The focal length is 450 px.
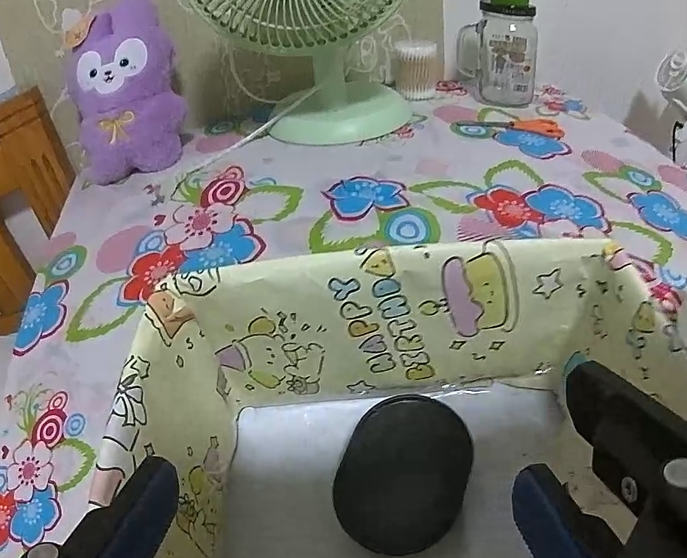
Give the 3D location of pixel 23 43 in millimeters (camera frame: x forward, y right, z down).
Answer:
(418, -404, -323)

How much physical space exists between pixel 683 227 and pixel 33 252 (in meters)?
0.831

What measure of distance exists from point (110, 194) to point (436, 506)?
470mm

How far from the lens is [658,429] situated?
6.4 centimetres

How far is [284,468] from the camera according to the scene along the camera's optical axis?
0.201 m

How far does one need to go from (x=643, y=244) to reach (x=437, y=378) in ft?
0.792

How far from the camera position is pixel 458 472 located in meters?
0.174

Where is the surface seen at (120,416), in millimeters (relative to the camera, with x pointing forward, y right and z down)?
(126, -71, 41)

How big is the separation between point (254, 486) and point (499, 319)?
13.6cm

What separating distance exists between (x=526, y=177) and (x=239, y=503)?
0.366m

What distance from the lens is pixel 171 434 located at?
15.1 centimetres

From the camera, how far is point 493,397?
8.47 inches

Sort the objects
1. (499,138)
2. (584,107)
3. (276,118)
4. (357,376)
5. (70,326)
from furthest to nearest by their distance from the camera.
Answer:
1. (584,107)
2. (276,118)
3. (499,138)
4. (70,326)
5. (357,376)

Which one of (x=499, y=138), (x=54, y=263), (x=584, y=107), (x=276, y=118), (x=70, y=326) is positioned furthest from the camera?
(x=584, y=107)

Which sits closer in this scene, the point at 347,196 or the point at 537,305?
the point at 537,305

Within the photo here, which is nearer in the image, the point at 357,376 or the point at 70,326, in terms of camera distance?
the point at 357,376

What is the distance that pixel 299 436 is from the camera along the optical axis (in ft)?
0.696

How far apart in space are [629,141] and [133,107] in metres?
0.581

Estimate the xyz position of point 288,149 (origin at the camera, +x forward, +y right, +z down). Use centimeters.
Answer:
(48.0, -5.9, -14.2)

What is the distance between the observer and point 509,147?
0.446 meters

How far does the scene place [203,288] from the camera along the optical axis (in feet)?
0.564

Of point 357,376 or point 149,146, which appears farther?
point 149,146

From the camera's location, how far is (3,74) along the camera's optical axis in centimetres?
42.8
